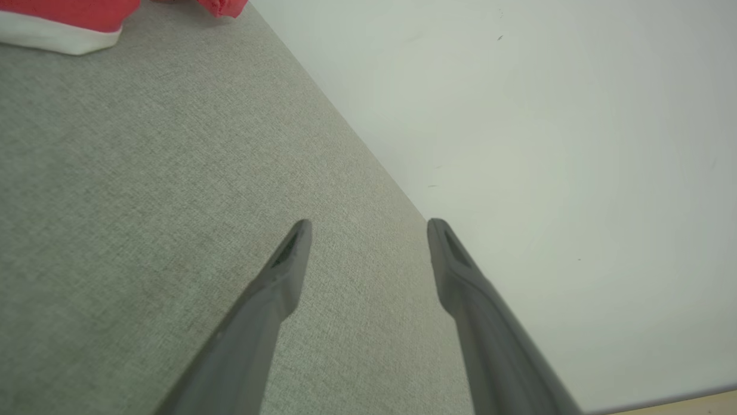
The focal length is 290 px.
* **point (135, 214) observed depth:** 136 millimeters
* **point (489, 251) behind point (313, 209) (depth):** 515 millimeters
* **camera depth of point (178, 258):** 143 millimeters
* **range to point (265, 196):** 202 millimeters
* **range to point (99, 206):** 125 millimeters
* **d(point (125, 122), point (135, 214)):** 53 millimeters
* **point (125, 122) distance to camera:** 148 millimeters
